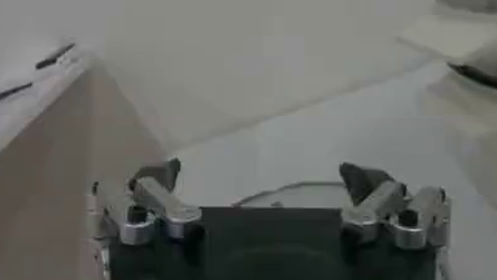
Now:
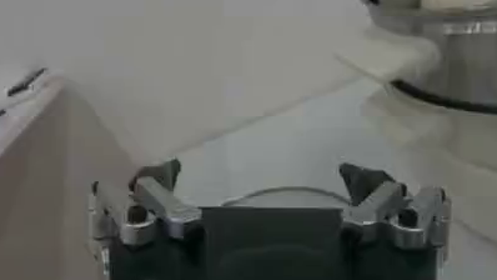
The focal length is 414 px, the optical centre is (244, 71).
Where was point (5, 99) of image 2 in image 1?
[33, 72]
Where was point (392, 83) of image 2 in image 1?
[458, 69]
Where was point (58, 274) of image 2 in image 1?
[76, 255]
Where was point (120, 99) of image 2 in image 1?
[148, 80]
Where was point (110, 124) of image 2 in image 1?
[137, 105]
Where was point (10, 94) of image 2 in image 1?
[39, 67]
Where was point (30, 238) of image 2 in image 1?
[51, 216]
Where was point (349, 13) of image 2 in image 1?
[395, 1]
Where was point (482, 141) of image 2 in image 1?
out of view
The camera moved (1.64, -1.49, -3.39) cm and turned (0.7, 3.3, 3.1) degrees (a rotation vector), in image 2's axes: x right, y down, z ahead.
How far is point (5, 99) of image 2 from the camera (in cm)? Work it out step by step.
In image 1: (33, 72)
Lens distortion: small
Corrected for the turn = (33, 72) rotated by (-0.7, -3.3, -3.1) degrees = (2, 90)
Disparity in y = 90 - 99 = -9 px, too small to triangulate
Depth ~ 59.9 cm
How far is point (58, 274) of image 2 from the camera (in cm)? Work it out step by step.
In image 1: (76, 255)
Lens distortion: small
Corrected for the turn = (76, 255) rotated by (-0.7, -3.3, -3.1) degrees = (57, 276)
Disparity in y = 276 - 274 = 2 px, too small to triangulate
Depth ~ 77.6 cm
